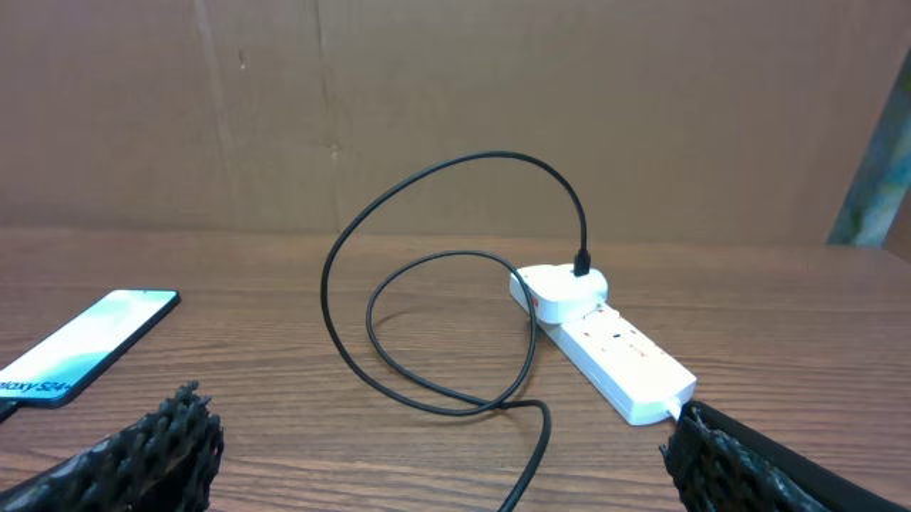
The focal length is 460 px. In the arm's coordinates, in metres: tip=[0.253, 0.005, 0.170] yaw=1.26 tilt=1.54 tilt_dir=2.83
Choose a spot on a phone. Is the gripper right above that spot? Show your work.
Phone: at (54, 370)
Where the gripper would land: below the picture
Offset right in the picture ≈ -0.319 m
Offset up in the picture ≈ 0.216 m
Picture right, in the arm's axes = (cos(yaw), sin(yaw)) = (cos(1.26), sin(1.26)) = (0.306, 0.952)
Picture up, in the arm's axes = (-sin(yaw), cos(yaw)) = (-0.952, 0.306)
Move = offset right · picture right + offset up · picture up = -0.319 · (0.306, 0.952) + 0.216 · (-0.952, 0.306) = (-0.303, -0.238) m
Goal = tip + move = (0.253, 0.005) + (-0.303, -0.238) = (-0.050, -0.233) m
Distance to move = √((-0.303)² + (-0.238)²) = 0.385 m
Lined up (within 0.02 m)? 0.385 ≥ 0.02, so no
